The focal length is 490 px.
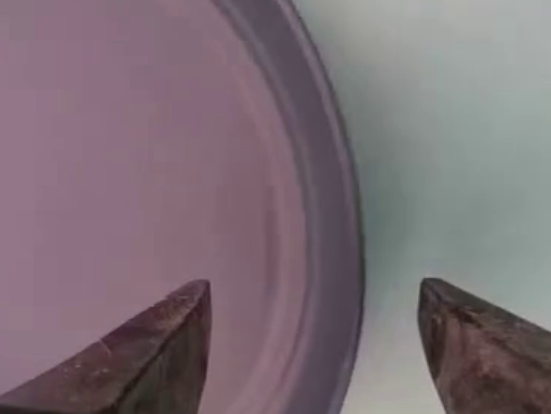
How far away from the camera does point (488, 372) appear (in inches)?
3.15

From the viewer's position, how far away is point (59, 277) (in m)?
0.15

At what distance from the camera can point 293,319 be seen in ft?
0.44

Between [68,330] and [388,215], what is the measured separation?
0.10m

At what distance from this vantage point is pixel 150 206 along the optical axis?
13.9cm

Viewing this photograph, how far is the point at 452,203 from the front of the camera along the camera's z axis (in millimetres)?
123

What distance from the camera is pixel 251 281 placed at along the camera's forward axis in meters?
0.14

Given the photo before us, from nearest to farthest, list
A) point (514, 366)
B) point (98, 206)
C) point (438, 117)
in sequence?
point (514, 366), point (438, 117), point (98, 206)

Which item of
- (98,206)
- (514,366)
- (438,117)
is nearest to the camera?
(514,366)

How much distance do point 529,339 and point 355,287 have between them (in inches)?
2.34

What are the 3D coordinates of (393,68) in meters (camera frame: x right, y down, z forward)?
(0.029, -0.034, 0.122)

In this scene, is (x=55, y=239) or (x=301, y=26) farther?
(x=55, y=239)

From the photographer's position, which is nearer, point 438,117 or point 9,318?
point 438,117

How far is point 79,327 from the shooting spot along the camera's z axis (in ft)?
0.50

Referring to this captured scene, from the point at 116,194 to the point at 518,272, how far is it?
0.11 metres

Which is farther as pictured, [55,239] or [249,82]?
[55,239]

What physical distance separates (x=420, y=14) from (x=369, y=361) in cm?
9.1

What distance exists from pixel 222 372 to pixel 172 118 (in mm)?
74

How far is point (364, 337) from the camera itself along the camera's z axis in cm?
13.4

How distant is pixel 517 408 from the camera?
72 millimetres

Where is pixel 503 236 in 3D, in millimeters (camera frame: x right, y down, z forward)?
(57, 7, 121)

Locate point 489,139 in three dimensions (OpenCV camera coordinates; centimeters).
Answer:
(5.2, -1.6, 11.8)
